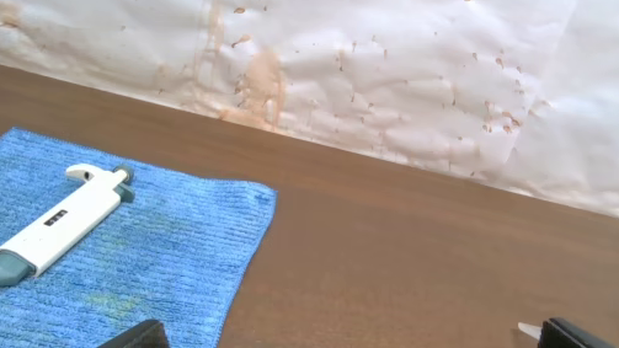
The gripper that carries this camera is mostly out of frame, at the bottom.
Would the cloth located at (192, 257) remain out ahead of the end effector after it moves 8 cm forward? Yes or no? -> Yes
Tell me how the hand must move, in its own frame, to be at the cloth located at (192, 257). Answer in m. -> Left: 0.141 m; down: 0.122 m; forward: 0.199 m
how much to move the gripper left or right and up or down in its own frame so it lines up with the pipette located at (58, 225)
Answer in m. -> Left: 0.232 m; down: 0.082 m
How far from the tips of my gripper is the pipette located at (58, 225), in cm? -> 30.3 cm
